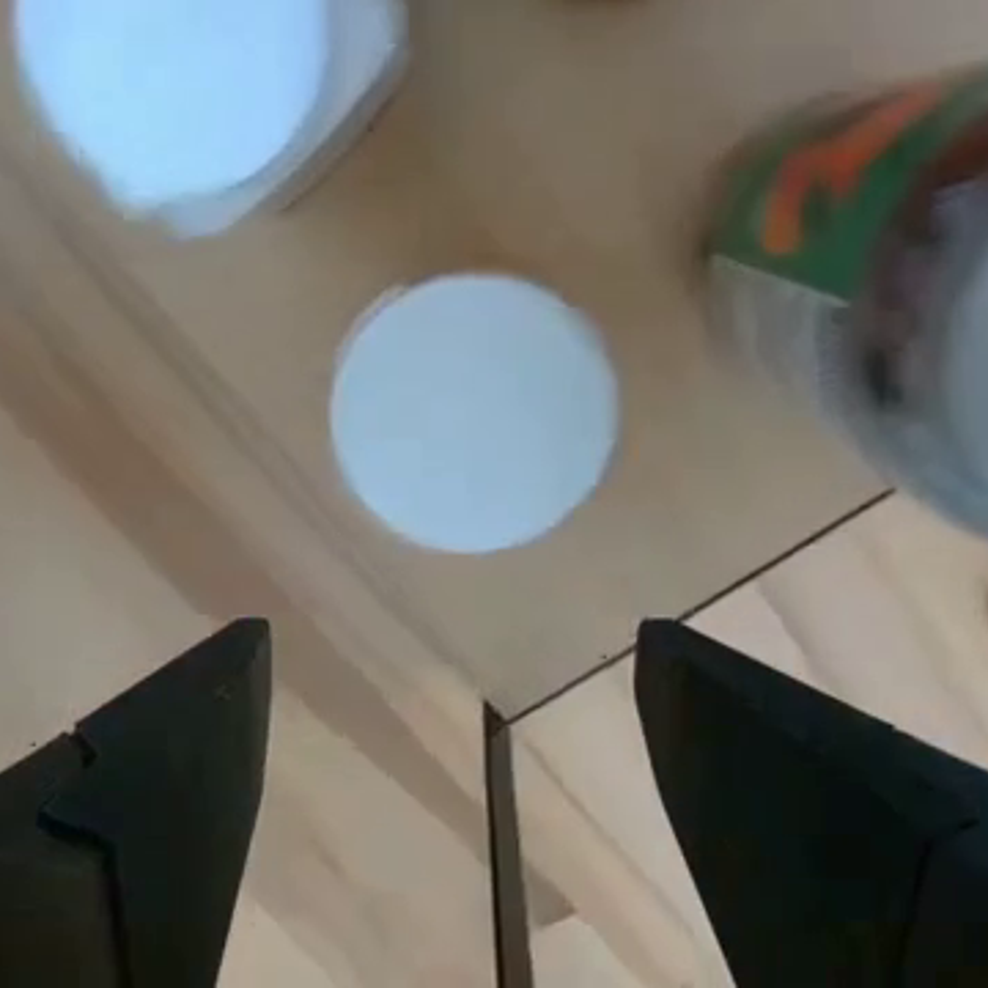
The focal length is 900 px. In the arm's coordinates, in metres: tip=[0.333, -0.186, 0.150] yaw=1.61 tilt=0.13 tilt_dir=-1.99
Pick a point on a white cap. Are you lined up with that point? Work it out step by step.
White cap: pixel (476, 388)
Where the gripper would land: (474, 533)
Error right in the picture ≈ -0.001 m
Error up in the picture ≈ 0.025 m
Picture right, in the arm's axes = (cos(yaw), sin(yaw)) = (cos(1.61), sin(1.61)) = (-0.039, 0.999)
Picture up, in the arm's axes = (-sin(yaw), cos(yaw)) = (-0.999, -0.039)
Move = error right × picture right + error up × picture up = -0.001 × (-0.039, 0.999) + 0.025 × (-0.999, -0.039) = (-0.025, -0.002) m
Target = tip + move = (0.333, -0.186) + (-0.025, -0.002) = (0.308, -0.188) m
Length of the move = √((-0.025)² + (-0.002)²) = 0.025 m
Lined up (within 0.02 m)? 0.025 ≥ 0.02, so no
